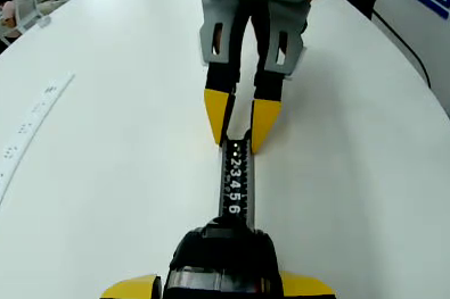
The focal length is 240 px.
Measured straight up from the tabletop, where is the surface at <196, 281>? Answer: 78 mm
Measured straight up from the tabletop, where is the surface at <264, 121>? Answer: 31 mm
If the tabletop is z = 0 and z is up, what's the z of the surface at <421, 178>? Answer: 0 mm
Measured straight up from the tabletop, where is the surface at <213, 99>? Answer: 42 mm
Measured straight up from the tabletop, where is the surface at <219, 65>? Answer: 64 mm
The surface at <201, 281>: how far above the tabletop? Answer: 78 mm
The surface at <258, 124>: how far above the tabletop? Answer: 28 mm
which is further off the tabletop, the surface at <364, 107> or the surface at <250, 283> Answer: the surface at <250, 283>
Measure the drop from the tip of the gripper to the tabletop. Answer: 38 mm
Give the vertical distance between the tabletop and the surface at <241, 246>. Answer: 75 mm
